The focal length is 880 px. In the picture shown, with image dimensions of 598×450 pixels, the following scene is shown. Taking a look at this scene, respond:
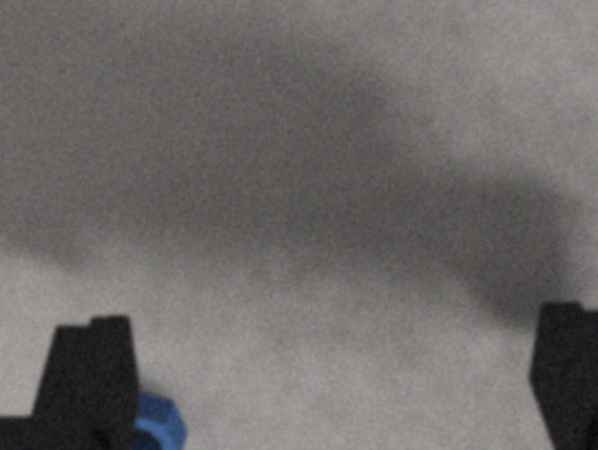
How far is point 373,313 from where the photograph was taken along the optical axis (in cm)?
17.9

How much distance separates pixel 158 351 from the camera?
18.9 centimetres

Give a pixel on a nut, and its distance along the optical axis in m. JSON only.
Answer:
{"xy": [167, 428], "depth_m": 0.188}

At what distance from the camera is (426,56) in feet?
0.503

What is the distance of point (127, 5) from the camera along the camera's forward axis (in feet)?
0.507

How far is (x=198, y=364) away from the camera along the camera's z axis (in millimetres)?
190
